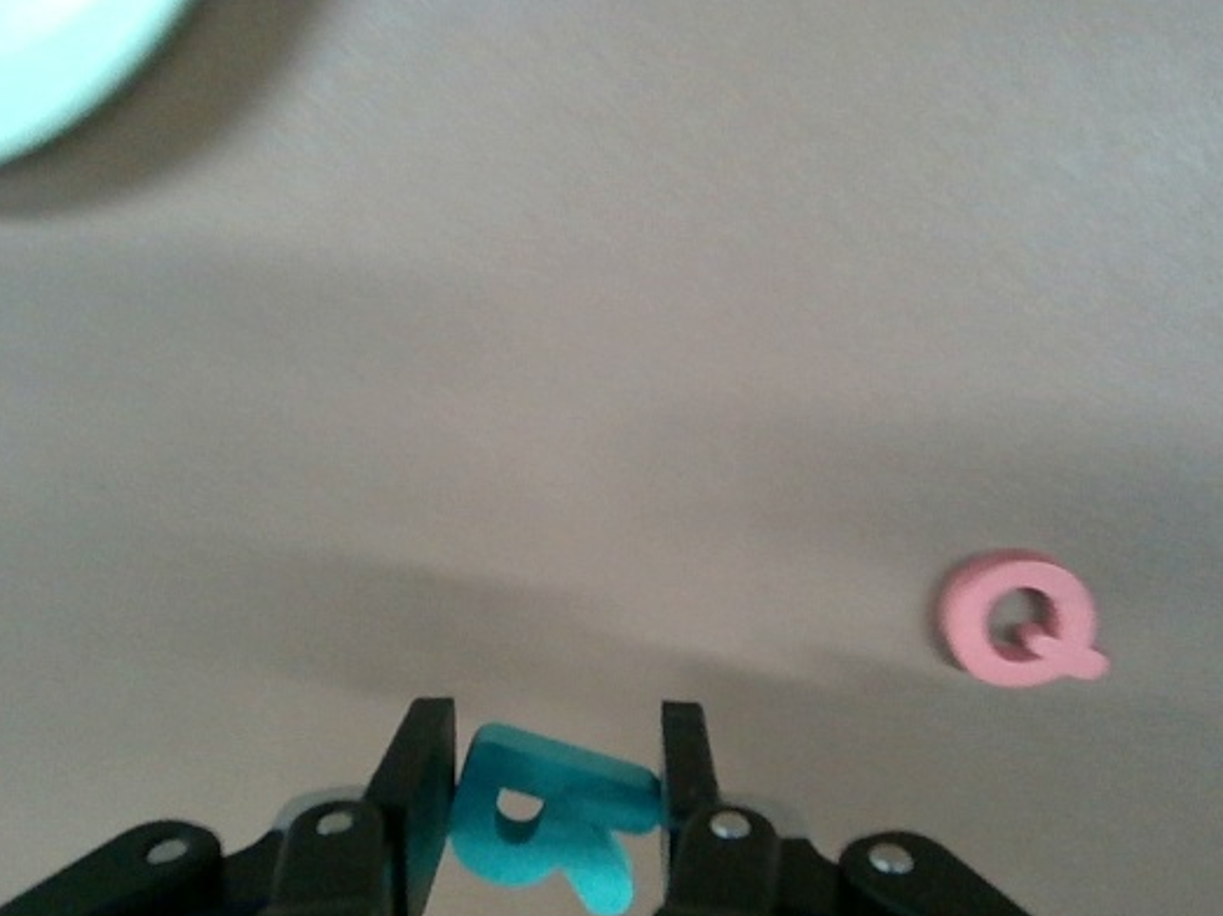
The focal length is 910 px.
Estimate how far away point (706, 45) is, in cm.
19.6
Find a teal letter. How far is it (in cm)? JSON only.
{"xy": [551, 821], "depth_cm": 14.7}
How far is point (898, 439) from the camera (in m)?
0.212
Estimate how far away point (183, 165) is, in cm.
21.1
